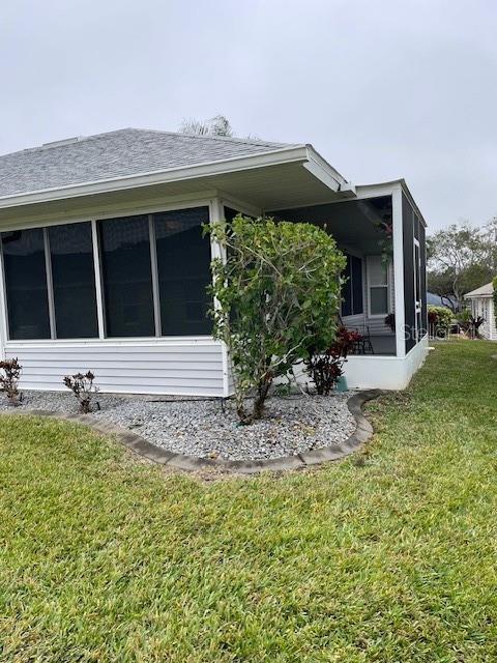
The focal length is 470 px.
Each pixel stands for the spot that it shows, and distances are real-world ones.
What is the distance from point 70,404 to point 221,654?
4.87m

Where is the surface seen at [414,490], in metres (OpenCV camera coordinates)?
(1.19, 1.14, 3.36)

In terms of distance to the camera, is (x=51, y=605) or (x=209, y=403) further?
(x=209, y=403)

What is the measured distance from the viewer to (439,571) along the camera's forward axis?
7.96ft

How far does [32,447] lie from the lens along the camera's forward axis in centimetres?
427

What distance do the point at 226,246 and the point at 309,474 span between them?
2.60m

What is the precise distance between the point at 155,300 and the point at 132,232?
995 millimetres

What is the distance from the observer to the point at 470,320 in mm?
21109

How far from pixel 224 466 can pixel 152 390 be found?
2948 mm

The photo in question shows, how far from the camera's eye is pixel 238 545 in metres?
2.67

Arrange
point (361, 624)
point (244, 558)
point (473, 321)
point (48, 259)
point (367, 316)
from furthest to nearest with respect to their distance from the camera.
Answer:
1. point (473, 321)
2. point (367, 316)
3. point (48, 259)
4. point (244, 558)
5. point (361, 624)

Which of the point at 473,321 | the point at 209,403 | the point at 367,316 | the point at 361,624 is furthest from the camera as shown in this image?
the point at 473,321

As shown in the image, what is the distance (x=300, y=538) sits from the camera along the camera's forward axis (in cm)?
274

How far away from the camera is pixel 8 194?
21.5 ft

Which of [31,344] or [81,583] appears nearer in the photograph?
[81,583]

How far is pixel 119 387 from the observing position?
677cm

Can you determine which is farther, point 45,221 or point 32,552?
point 45,221

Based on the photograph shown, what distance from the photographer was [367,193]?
6.61 metres

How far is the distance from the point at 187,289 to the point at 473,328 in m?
17.7

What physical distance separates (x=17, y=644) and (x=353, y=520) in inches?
75.0

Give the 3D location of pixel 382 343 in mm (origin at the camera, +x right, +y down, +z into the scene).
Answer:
(2399, 213, 8359)

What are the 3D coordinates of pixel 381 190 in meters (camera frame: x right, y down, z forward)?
(1.85, -1.97, 6.50)

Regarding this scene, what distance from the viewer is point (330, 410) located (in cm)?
531
